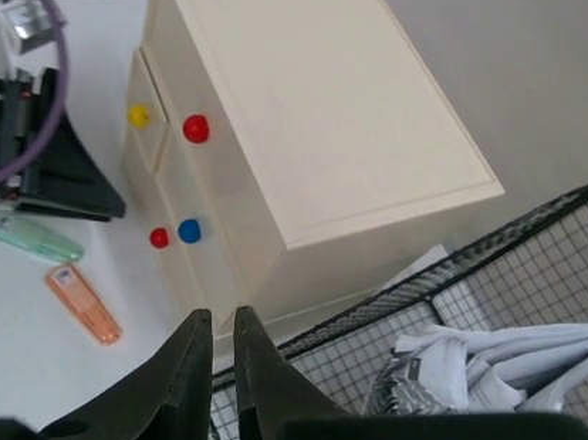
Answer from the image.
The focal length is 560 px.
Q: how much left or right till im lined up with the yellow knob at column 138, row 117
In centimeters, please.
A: Close to 7.9 centimeters left.
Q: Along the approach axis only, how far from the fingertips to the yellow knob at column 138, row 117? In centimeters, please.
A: Roughly 29.5 centimeters.
